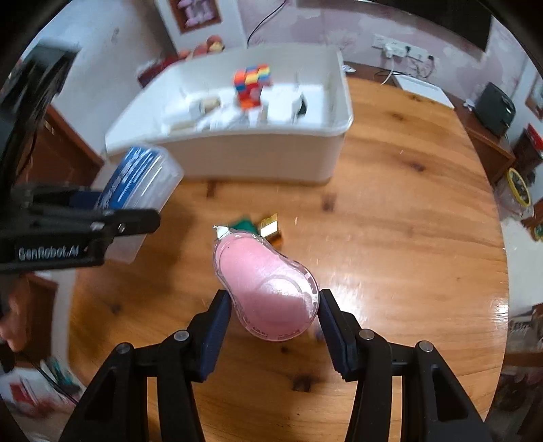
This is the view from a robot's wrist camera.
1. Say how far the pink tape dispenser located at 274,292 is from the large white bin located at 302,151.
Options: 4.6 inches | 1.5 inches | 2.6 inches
4.6 inches
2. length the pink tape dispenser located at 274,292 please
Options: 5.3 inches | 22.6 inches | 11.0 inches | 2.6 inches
2.6 inches
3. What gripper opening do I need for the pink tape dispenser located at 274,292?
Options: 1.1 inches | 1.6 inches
1.6 inches
